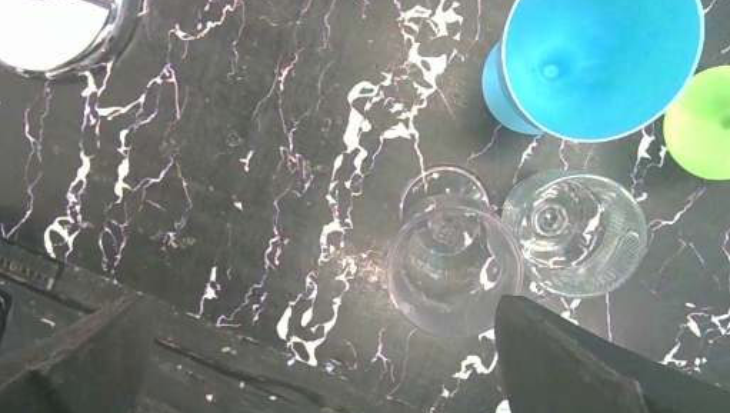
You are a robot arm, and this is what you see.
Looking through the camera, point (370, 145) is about 45 cm away.
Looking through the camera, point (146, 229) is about 48 cm away.
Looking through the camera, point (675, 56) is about 28 cm away.
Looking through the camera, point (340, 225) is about 46 cm away.
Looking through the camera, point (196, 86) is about 46 cm away.
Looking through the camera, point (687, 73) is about 27 cm away.
